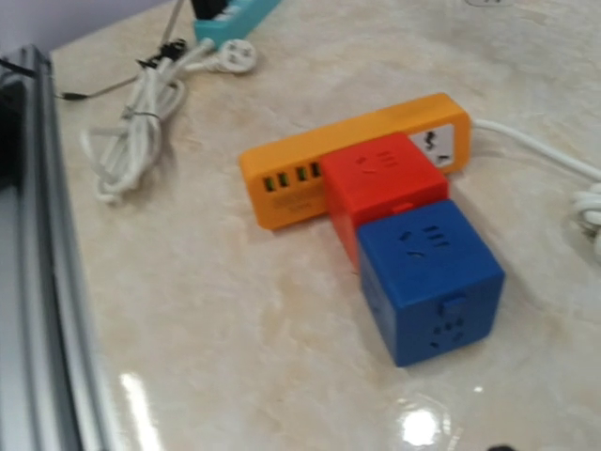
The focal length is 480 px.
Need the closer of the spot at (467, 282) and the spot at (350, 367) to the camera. spot at (467, 282)
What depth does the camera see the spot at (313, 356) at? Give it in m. 0.275
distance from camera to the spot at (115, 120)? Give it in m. 0.453
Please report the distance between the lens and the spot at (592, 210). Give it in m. 0.287
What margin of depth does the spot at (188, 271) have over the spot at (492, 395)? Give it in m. 0.081
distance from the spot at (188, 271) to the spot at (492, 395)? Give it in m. 0.209
